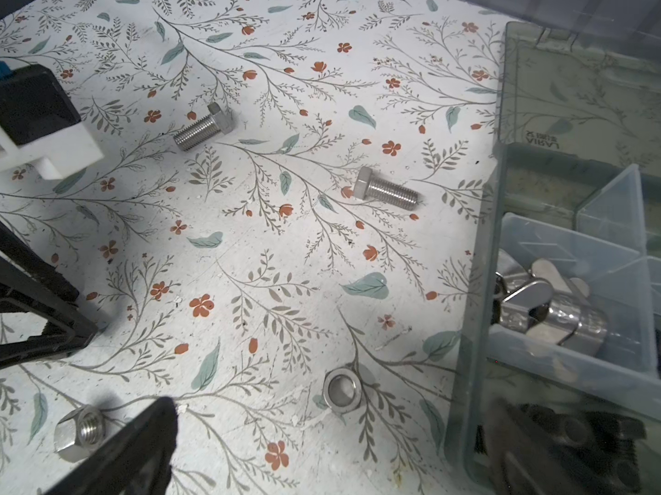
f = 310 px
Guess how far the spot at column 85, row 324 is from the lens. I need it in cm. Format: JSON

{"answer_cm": 20.1}

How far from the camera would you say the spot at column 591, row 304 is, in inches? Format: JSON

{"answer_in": 7.8}

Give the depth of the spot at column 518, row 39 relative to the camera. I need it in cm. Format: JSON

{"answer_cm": 33.4}

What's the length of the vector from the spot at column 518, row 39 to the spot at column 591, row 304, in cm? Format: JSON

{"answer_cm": 28.8}

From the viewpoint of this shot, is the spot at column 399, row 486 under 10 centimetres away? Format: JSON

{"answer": false}

